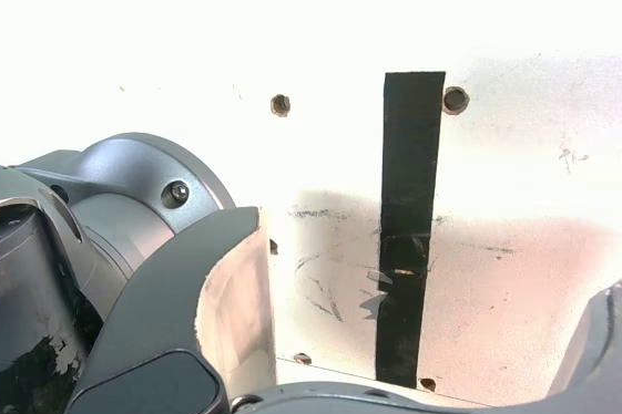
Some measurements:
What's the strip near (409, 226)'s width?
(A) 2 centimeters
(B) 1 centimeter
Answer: A
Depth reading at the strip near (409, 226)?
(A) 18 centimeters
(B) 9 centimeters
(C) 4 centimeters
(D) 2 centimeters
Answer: A
